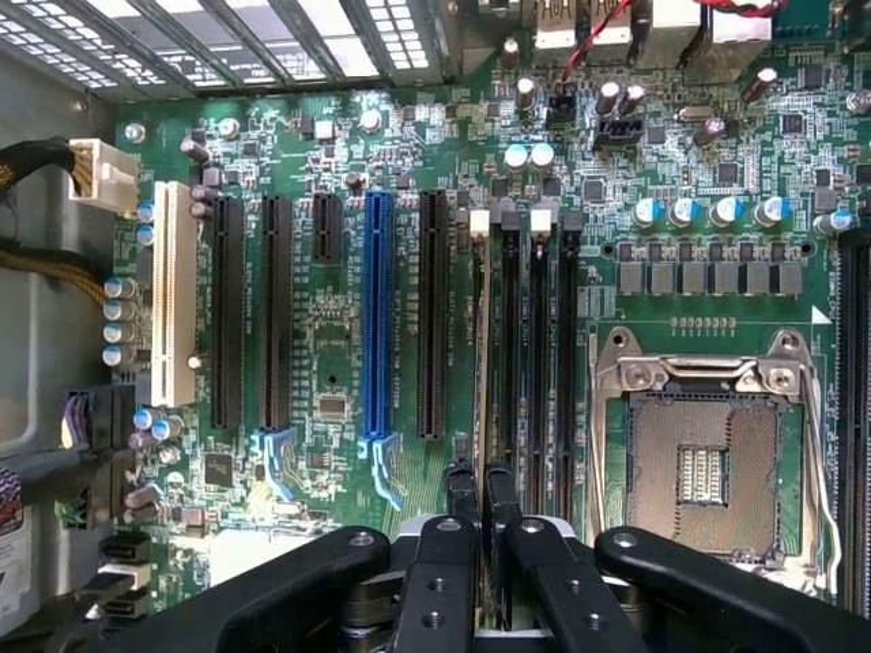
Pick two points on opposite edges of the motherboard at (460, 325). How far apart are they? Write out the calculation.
Physical size ≈ 26.6 cm
Edges: (115, 331), (838, 320)
Size in the image = √((838 − 115)² + (331 − 320)²) = 723 px
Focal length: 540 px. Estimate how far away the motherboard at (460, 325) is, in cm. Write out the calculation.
Distance from the camera = focal length × physical size / size in the image = 540 × 26.6 / 723 = 19.9 cm
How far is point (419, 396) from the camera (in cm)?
19.4
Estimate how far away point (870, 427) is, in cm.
17.7
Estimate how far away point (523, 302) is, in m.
0.195
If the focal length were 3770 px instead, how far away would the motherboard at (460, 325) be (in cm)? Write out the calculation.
Distance from the camera = focal length × physical size / size in the image = 3770 × 26.6 / 723 = 138.7 cm
